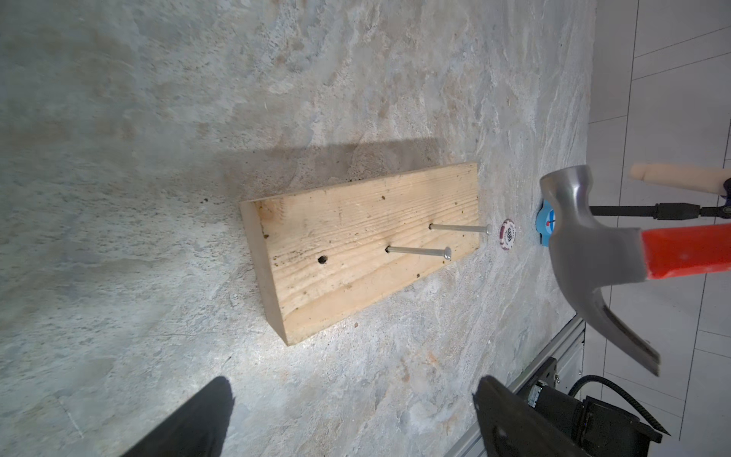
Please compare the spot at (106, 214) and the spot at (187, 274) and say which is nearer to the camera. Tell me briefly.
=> The spot at (106, 214) is closer to the camera.
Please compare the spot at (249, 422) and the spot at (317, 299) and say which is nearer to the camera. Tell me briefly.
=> The spot at (317, 299) is closer to the camera.
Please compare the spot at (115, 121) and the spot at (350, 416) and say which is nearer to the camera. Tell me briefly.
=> The spot at (115, 121) is closer to the camera.
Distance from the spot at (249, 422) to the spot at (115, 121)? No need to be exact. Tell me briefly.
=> Roughly 7 inches.
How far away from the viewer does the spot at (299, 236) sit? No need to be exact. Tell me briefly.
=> Somewhere near 6 inches.
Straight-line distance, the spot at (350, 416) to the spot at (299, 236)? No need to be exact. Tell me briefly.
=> The distance is about 7 inches.
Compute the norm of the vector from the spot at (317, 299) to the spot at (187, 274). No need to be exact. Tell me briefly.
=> About 3 inches, straight-line.
